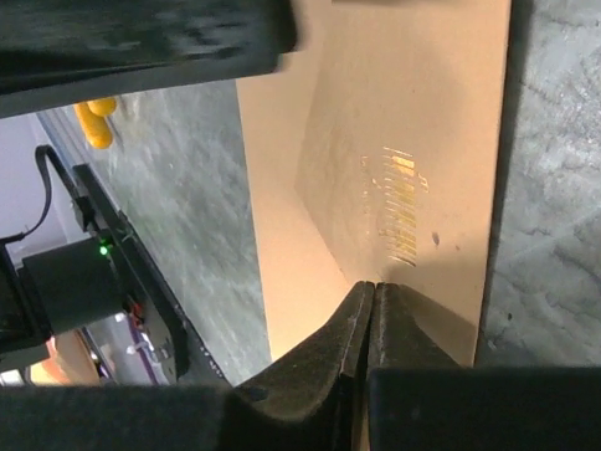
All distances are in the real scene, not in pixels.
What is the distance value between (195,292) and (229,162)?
12.9cm

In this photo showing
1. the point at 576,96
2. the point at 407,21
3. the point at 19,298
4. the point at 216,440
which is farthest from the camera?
the point at 19,298

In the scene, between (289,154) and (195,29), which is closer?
(195,29)

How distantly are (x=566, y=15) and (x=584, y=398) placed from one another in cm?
7.5

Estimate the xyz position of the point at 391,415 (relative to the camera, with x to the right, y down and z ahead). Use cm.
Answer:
(0.6, 1.1, 3.2)

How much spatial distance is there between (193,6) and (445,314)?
0.284 feet

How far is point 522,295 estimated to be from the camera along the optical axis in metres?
0.11

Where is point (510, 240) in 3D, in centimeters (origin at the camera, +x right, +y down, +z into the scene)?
(4.4, 0.3, 10.8)

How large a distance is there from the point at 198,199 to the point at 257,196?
2.88 inches

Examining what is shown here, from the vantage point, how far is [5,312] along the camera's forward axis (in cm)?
38.8

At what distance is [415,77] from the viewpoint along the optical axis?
113 mm

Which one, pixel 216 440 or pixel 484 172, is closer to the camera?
pixel 216 440

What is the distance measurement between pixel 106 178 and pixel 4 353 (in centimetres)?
13.9

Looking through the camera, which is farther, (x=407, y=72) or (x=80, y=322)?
(x=80, y=322)

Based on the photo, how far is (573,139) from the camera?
0.09 meters

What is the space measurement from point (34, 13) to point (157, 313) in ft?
1.03

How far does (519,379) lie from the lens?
32 millimetres

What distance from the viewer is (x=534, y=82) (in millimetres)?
92

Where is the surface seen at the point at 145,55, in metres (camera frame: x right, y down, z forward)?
(-0.026, -0.029, 0.098)

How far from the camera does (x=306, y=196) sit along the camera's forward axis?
17.5 cm

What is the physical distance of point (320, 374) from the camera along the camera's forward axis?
0.08m

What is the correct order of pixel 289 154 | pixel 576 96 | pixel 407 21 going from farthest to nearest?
pixel 289 154 → pixel 407 21 → pixel 576 96

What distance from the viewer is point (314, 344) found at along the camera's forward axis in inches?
3.86
